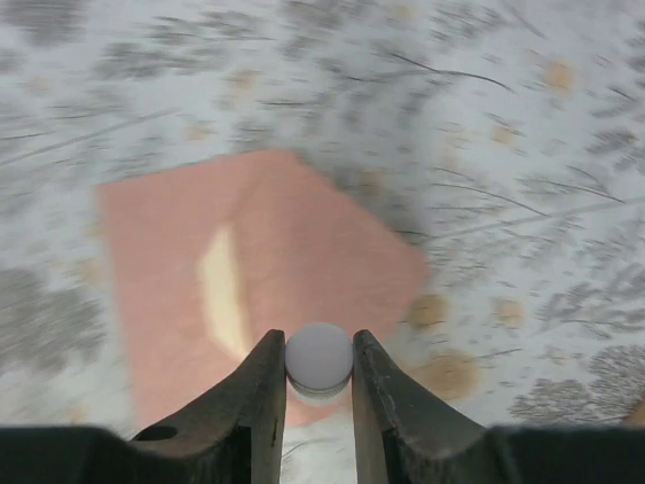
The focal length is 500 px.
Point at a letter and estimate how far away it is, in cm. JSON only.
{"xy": [227, 288], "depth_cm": 29.8}
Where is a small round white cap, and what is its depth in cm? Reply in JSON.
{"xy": [319, 350], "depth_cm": 13.8}
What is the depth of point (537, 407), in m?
0.282
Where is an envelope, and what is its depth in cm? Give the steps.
Location: (164, 264)
Edges: (116, 307), (402, 239)
Span in the image = √((402 - 116)² + (307 - 239)²) = 294 px
Actual span ≈ 18.1 cm
Depth = focal length · actual span / span in the image = 500 · 18.1 / 294 = 30.8 cm
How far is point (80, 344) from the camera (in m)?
0.316
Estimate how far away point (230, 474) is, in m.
0.064
